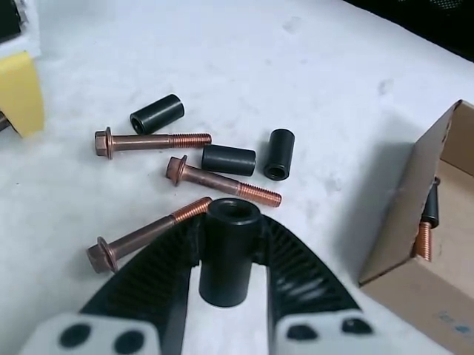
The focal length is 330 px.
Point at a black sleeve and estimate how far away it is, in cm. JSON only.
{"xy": [227, 259], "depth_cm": 12.2}
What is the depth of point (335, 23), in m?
0.36
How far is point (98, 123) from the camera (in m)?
0.22
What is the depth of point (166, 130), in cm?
23.1
